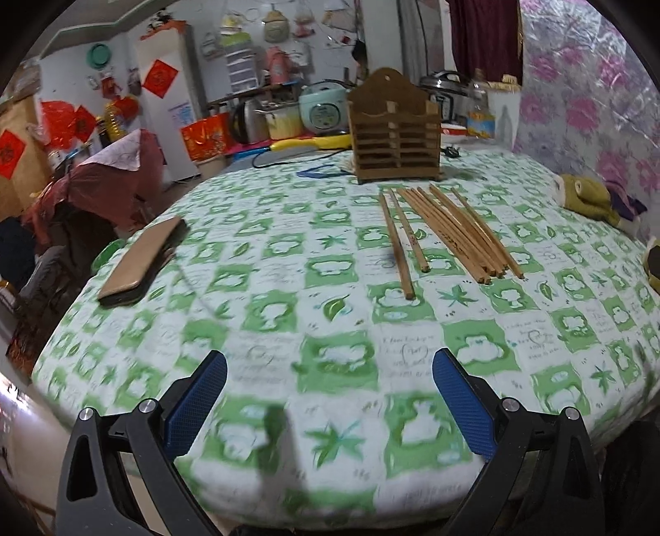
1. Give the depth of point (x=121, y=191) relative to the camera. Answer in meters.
1.110
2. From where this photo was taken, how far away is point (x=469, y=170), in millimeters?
405
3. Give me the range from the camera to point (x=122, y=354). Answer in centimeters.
15.3
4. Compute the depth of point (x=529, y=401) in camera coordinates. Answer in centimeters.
9.7
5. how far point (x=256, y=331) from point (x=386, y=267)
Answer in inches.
4.6
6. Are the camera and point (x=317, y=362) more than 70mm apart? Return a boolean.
True
